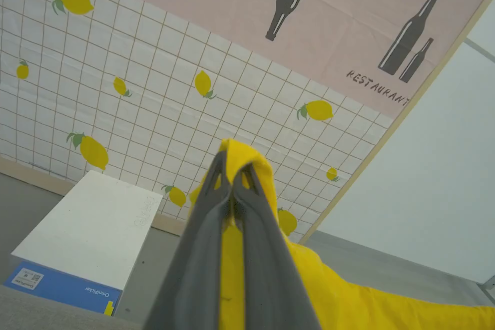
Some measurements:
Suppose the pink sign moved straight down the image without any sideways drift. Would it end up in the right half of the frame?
yes
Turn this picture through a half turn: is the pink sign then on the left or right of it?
left
